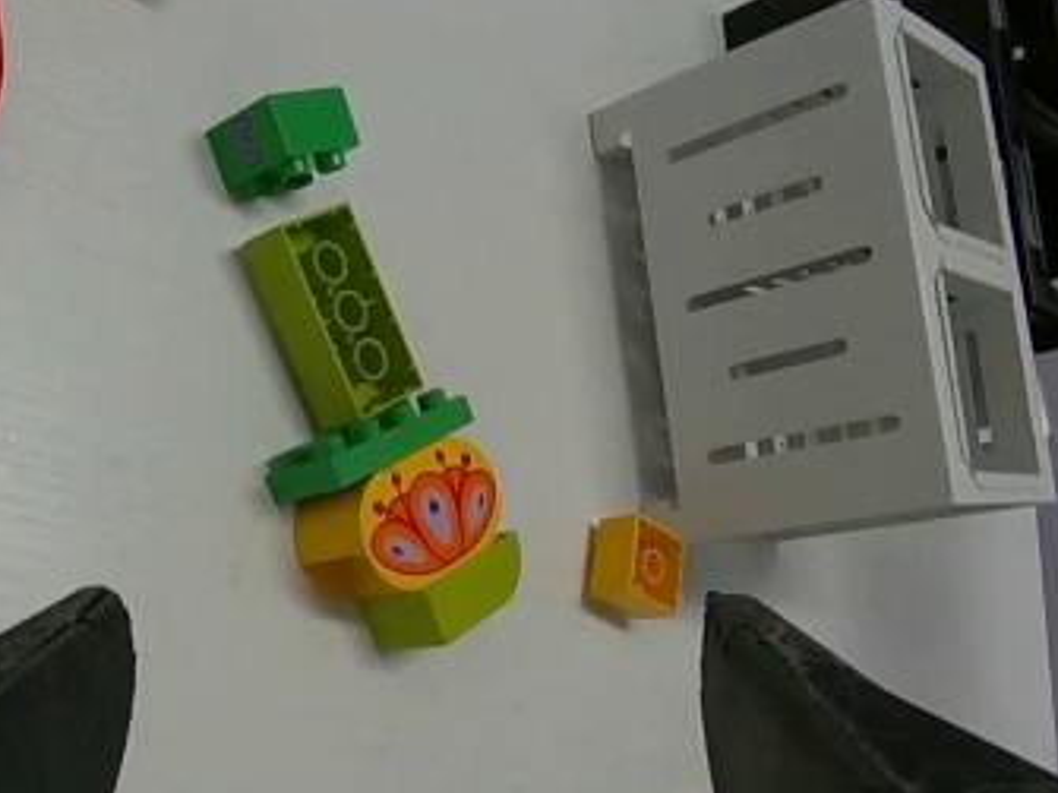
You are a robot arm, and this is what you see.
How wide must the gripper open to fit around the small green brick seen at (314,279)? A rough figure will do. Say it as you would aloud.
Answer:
Thirty-nine millimetres.
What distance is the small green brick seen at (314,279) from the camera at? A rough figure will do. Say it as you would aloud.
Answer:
Three hundred seventy-nine millimetres.
